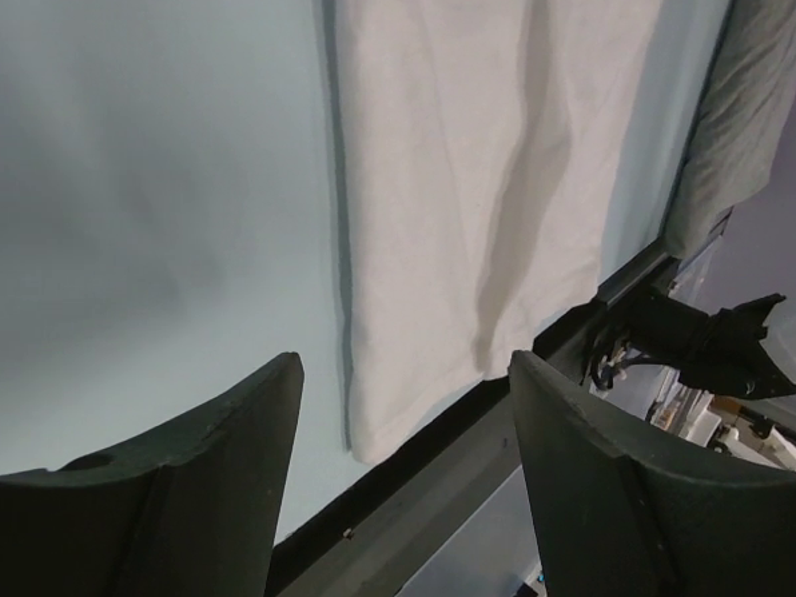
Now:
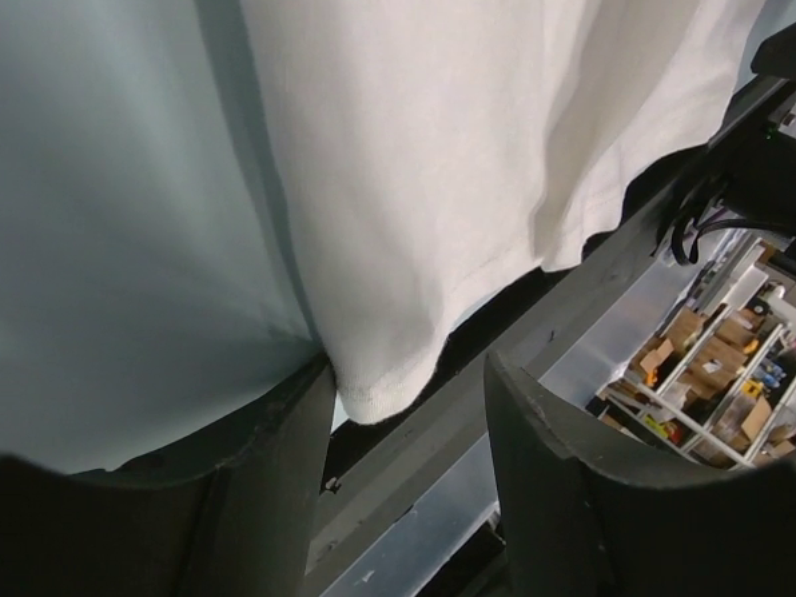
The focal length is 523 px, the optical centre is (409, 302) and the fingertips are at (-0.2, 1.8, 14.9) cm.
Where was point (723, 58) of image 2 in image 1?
[588, 253]
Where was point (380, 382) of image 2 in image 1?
[379, 431]
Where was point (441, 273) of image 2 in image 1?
[418, 371]
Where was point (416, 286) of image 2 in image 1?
[406, 377]
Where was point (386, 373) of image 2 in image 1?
[383, 426]
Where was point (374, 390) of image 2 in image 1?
[375, 436]
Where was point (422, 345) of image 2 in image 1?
[406, 411]
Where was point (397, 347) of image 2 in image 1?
[390, 410]
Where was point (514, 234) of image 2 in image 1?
[463, 355]
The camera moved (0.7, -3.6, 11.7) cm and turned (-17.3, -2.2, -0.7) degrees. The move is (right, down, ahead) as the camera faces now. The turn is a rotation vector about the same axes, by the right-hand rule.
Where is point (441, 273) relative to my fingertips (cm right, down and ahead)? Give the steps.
Match in image 1: (418, 371)
Lens distortion: small
With the camera's turn undone = (418, 371) rotated by (17.3, 2.2, 0.7) degrees = (439, 212)
Disparity in y = 212 − 273 = -61 px
Pixels from centre = 212 − 302 = -90 px
Depth = (focal length × move down − pixels from centre × move ahead) / disparity = (523 × (-3.6) − (-90) × 11.7) / (-61) = (-1882.8 − (-1053)) / (-61) = -829.8 / (-61) = 13.6 cm
Right of the camera = (x − centre x) × depth / focal length = (441 − 409) × 13.6 / 523 = 0.8 cm
Down from the camera = (y − centre y) × depth / focal length = (273 − 302) × 13.6 / 523 = -0.8 cm
From the fingertips = (right, down, depth) − fingertips = (0.8, -0.8, 13.6) − (-0.2, 1.8, 14.9) = (1.0, -2.6, -1.3) cm
Would closing now pinch that exact spot? no
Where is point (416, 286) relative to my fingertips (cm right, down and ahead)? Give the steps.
Match in image 1: (406, 377)
Lens distortion: small
With the camera's turn undone = (406, 377) rotated by (17.3, 2.2, 0.7) degrees = (426, 218)
Disparity in y = 218 − 286 = -68 px
Pixels from centre = 218 − 302 = -84 px
Depth = (focal length × move down − pixels from centre × move ahead) / disparity = (523 × (-3.6) − (-84) × 11.7) / (-68) = (-1882.8 − (-982.8)) / (-68) = -900 / (-68) = 13.2 cm
Right of the camera = (x − centre x) × depth / focal length = (416 − 409) × 13.2 / 523 = 0.2 cm
Down from the camera = (y − centre y) × depth / focal length = (286 − 302) × 13.2 / 523 = -0.4 cm
From the fingertips = (right, down, depth) − fingertips = (0.2, -0.4, 13.2) − (-0.2, 1.8, 14.9) = (0.4, -2.2, -1.7) cm
Would closing now pinch that exact spot? no
